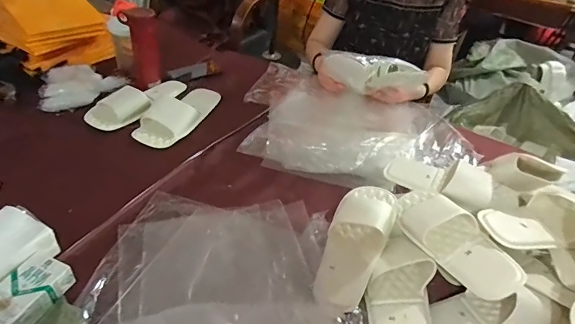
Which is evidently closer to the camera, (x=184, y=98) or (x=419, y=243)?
(x=419, y=243)

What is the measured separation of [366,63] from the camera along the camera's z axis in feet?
3.05

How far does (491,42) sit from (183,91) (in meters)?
1.91

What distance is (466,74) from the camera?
220.8 centimetres

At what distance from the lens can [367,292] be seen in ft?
2.04

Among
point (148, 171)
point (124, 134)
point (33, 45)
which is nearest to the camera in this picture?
point (148, 171)

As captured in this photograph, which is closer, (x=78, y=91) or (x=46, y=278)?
(x=46, y=278)

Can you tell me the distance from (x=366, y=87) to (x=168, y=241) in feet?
1.99

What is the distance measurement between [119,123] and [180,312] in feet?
1.71

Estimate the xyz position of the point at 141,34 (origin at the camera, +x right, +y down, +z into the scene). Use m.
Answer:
(-0.373, -0.325, 0.993)

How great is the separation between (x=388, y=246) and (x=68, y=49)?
0.93 metres

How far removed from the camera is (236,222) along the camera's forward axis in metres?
0.72

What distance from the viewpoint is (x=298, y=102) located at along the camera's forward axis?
3.339 feet

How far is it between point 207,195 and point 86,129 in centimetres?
36.9

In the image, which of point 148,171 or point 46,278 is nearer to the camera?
point 46,278

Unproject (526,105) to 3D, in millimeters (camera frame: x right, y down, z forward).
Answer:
(805, -191, 1313)

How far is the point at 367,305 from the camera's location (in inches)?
23.85

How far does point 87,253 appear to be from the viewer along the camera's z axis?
0.63m

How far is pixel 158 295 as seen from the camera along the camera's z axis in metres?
0.58

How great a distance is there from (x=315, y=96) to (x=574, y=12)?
1828 millimetres

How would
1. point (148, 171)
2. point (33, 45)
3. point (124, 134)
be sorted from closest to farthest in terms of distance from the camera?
point (148, 171) → point (124, 134) → point (33, 45)

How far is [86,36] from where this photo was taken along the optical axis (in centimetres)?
102.9

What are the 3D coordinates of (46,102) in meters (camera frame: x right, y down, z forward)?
(-0.550, -0.136, 0.890)
